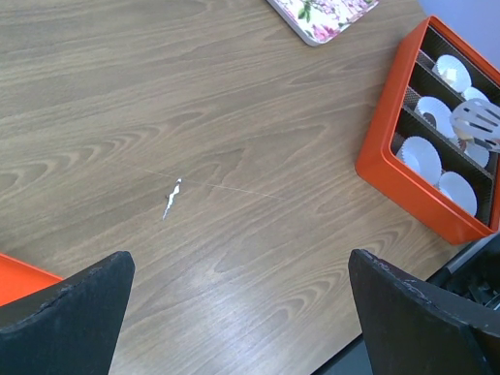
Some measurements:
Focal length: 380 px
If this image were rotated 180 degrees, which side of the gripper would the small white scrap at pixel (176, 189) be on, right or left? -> Right.
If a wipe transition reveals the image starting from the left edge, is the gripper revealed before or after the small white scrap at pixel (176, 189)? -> After.
